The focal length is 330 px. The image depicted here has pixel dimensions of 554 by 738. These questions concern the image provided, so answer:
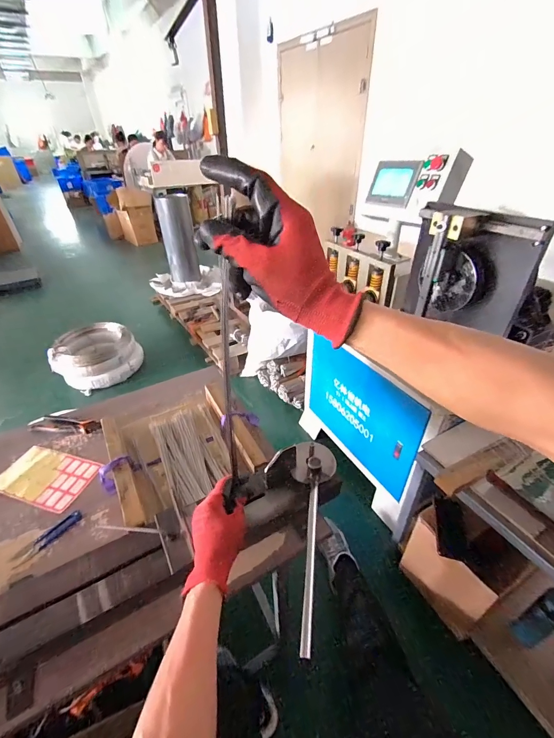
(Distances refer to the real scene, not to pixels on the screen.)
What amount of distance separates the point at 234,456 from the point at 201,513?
0.088m

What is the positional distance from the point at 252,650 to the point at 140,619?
0.520 meters

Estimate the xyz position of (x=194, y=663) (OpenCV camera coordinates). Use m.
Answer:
(-0.086, 0.309, 0.342)

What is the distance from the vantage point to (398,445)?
1.038m

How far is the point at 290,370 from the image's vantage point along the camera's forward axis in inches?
69.41

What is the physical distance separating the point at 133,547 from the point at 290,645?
63.9 cm

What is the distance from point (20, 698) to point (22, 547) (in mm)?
218

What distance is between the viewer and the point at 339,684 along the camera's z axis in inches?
32.33

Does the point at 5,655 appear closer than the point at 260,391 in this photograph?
Yes

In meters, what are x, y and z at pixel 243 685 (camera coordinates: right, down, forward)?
(-0.078, 0.744, 0.767)

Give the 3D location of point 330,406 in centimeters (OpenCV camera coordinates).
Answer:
(22.0, 15.4, 135.5)

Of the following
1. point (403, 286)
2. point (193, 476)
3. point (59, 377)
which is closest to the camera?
point (193, 476)

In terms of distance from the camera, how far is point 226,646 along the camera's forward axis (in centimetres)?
83.7

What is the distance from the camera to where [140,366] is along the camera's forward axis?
6.401 feet

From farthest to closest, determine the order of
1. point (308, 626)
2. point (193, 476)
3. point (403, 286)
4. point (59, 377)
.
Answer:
point (59, 377) > point (403, 286) > point (193, 476) > point (308, 626)

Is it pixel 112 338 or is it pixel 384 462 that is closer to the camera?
pixel 384 462

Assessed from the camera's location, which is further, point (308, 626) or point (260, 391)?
point (260, 391)

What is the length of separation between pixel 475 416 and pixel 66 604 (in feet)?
1.907

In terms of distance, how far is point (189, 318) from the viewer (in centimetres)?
217.2

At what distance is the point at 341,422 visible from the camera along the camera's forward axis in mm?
1309

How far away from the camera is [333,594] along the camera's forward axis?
95.2cm

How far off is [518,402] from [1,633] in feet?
2.178

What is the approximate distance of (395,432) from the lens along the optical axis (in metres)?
1.046
